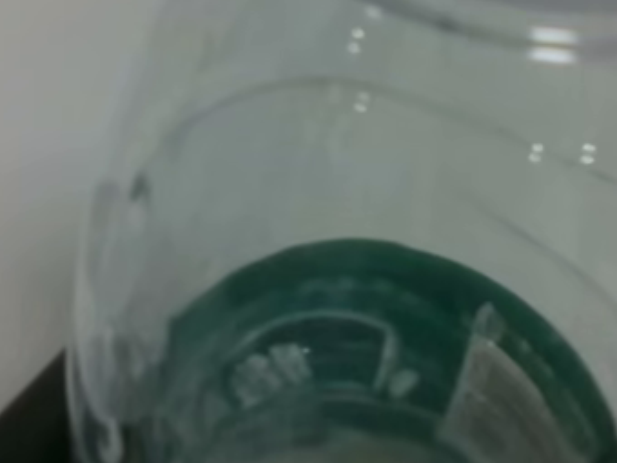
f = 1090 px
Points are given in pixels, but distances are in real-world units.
(1) Tell me how far it is between the point at [147, 144] and the point at [55, 349]. Reply in plain English.
Solution: Going straight from the point at [147, 144] to the point at [55, 349] covers 2.6 inches.
(2) The point at [55, 349] or the point at [603, 151], which one's closer? Reply in plain English.
Solution: Of the point at [603, 151] and the point at [55, 349], the camera is closer to the point at [55, 349].
(3) distance from camera to the point at [91, 231]? Reply in plain English.
Solution: The estimated depth of the point at [91, 231] from the camera is 9.6 inches.
(4) Distance of the point at [86, 187] from the lens? Reply in plain English.
Solution: The distance between the camera and the point at [86, 187] comes out to 9.9 inches.
(5) what is distance of the point at [147, 144] to the camera
Reply in plain English.
Solution: The point at [147, 144] is at a depth of 10.5 inches.
(6) Work out how far the point at [51, 53] is from the camera's viewpoint. Reply in plain English.
Solution: The camera is separated from the point at [51, 53] by 11.1 inches.
